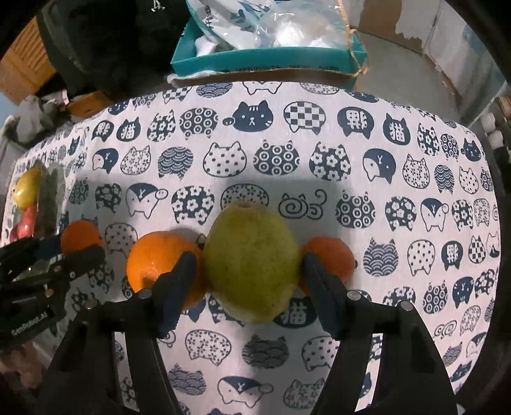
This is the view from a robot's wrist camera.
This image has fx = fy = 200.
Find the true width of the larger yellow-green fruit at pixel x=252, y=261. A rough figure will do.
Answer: 54 millimetres.
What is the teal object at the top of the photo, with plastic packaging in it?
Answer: It is an open box or bin.
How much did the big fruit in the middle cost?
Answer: Can't tell from the photo.
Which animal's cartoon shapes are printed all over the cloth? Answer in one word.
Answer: Cats
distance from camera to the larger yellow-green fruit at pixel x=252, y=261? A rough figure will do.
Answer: 94 millimetres.
